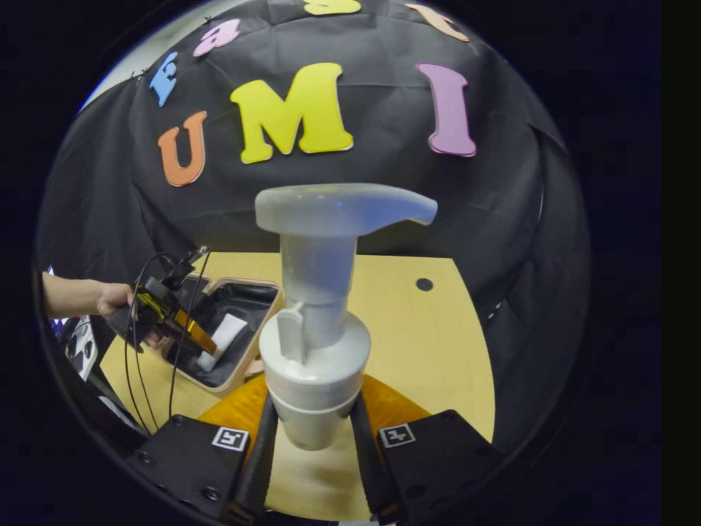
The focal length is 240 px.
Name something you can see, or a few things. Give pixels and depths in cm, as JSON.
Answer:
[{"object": "white pump bottle", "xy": [318, 321], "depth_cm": 7.9}, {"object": "table", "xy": [428, 343], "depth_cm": 51.5}, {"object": "tube", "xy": [221, 340], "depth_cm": 46.1}, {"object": "suitcase", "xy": [253, 343], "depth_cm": 44.4}]

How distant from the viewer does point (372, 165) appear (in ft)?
2.149

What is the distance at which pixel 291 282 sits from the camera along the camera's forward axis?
0.073 m

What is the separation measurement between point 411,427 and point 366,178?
712 mm

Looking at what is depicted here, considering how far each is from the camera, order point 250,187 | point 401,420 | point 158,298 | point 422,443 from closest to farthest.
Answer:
point 422,443 < point 401,420 < point 158,298 < point 250,187

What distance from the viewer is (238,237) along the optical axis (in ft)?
2.903

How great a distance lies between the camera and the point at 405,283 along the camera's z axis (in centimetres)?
70.8

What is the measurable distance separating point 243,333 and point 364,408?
1.632 ft

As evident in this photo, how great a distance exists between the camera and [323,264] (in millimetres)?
69

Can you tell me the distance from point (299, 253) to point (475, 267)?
3.013ft

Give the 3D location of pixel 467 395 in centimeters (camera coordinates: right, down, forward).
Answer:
(26.2, 29.5, 38.2)

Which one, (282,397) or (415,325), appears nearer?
(282,397)

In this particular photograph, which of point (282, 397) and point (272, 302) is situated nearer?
point (282, 397)

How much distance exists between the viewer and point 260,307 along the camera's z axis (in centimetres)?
59.2

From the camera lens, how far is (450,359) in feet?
1.539

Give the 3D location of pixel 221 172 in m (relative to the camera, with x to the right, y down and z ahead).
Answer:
(-0.437, -0.385, 0.712)

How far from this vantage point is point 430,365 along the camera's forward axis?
463 mm

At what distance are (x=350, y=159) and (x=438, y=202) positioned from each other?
0.303 meters
